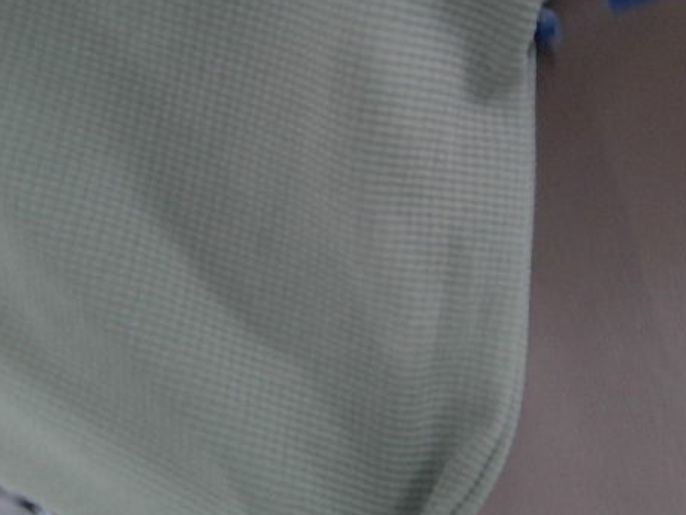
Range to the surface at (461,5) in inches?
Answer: Looks like 6.1 inches.
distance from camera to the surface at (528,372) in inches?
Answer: 7.6 inches, roughly.
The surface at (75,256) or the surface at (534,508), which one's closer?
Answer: The surface at (75,256) is in front.
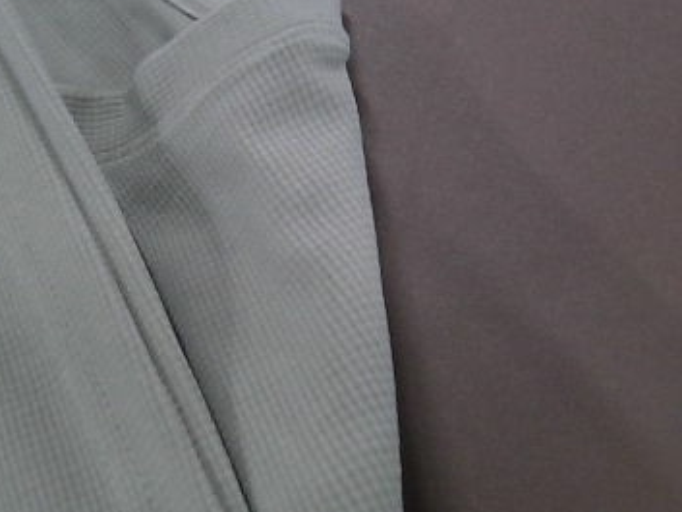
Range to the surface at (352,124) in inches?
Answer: Looks like 9.1 inches.
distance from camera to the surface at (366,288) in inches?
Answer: 8.3 inches, roughly.
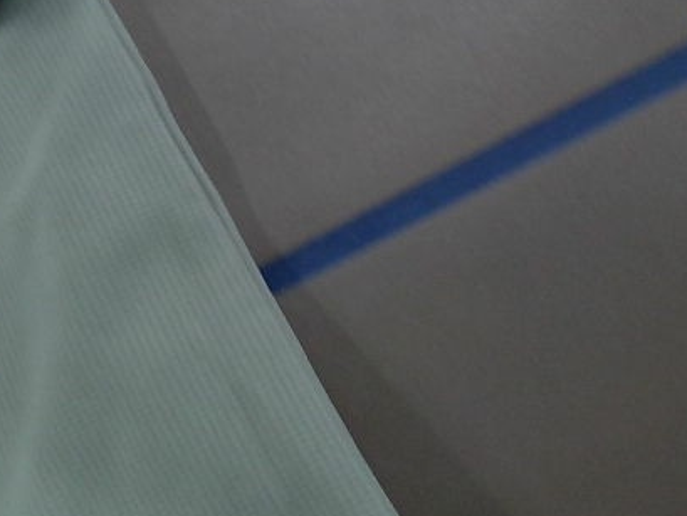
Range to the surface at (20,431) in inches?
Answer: Looks like 9.0 inches.
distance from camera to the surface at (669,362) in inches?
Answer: 8.0 inches, roughly.
